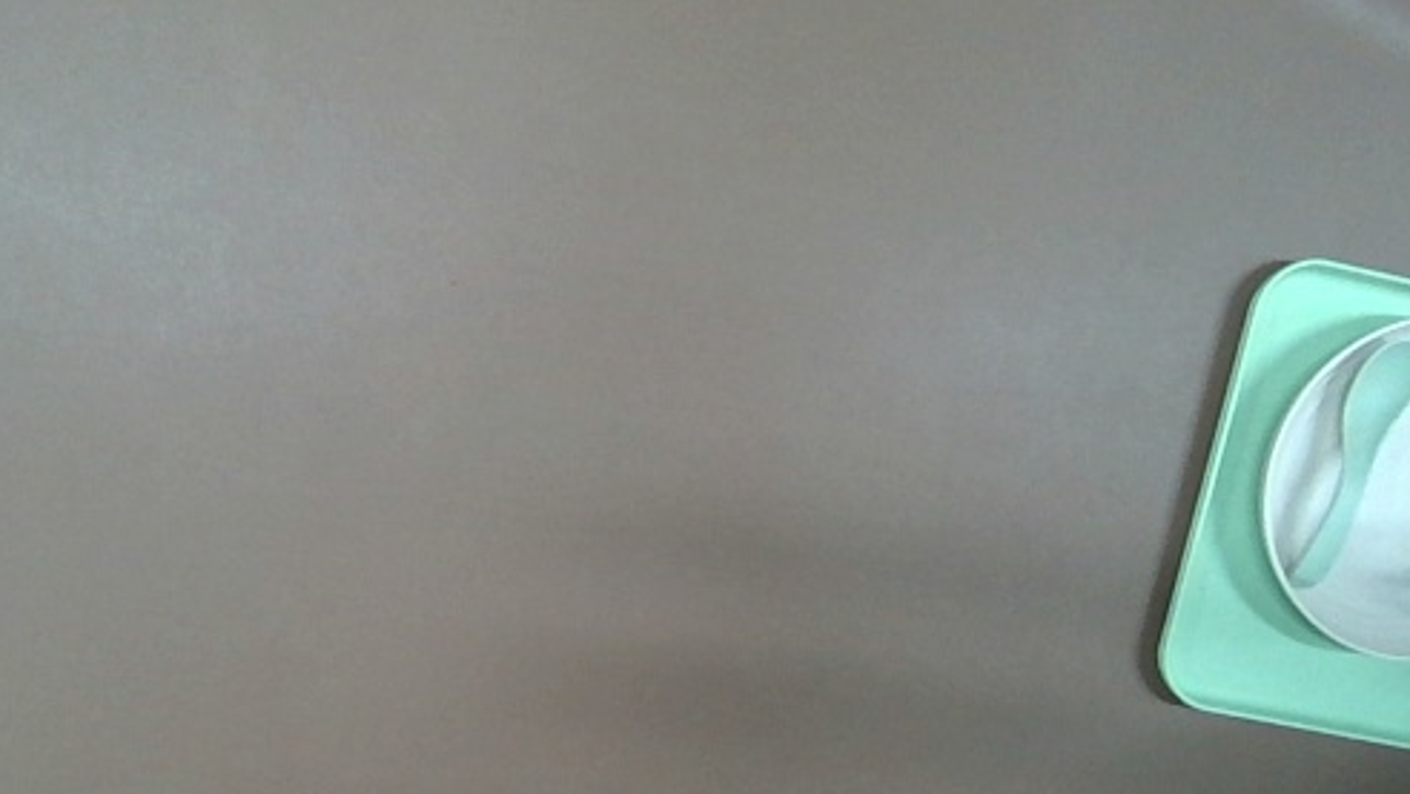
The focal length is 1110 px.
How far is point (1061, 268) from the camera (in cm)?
62.8
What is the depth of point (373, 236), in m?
0.604
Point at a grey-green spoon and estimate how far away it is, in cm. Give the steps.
Pixel: (1388, 376)
Opposite edges: (1293, 581), (1405, 342)
Size in the image = sqrt((1405 - 1293)^2 + (581 - 342)^2) = 264 px
Real size ≈ 14.9 cm
Depth = focal length * real size / size in the image = 1110 * 14.9 / 264 = 62.6 cm
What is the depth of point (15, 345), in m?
0.599
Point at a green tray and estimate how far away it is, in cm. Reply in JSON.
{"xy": [1242, 654], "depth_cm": 65.6}
